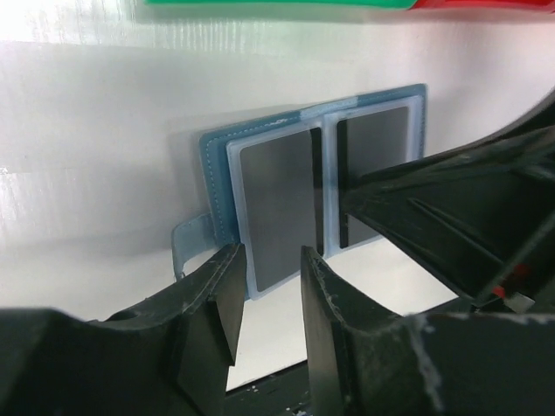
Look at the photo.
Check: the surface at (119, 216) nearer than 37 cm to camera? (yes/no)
yes
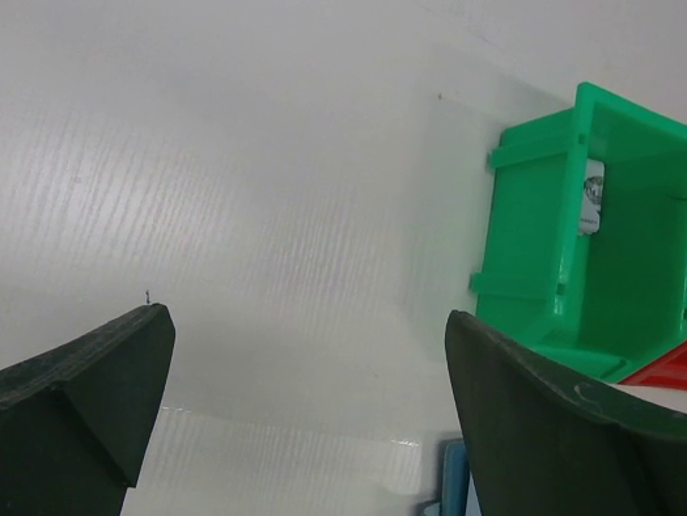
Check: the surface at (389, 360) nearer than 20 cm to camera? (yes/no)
no
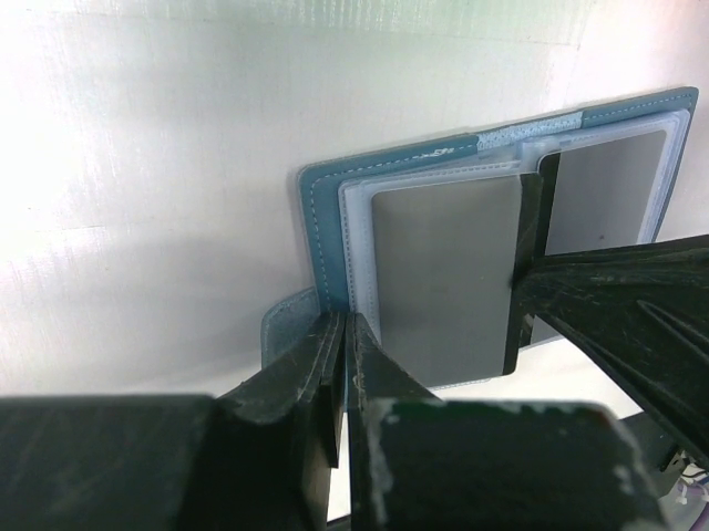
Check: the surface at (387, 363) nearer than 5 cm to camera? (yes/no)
no
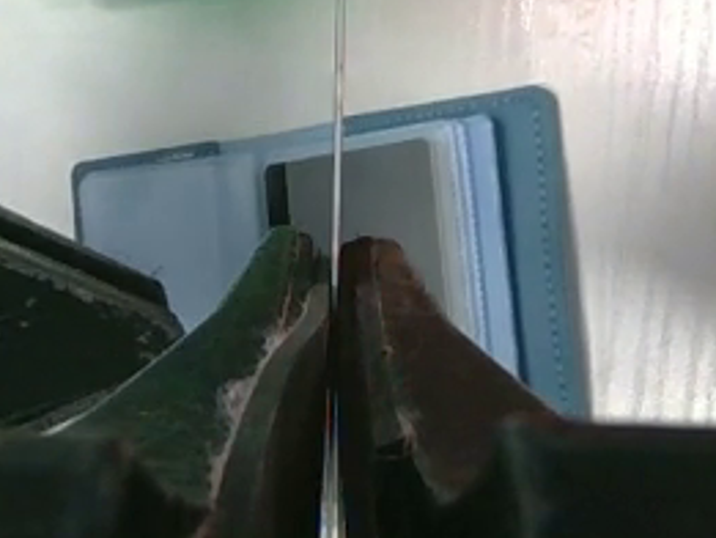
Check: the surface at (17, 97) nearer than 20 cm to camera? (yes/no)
no
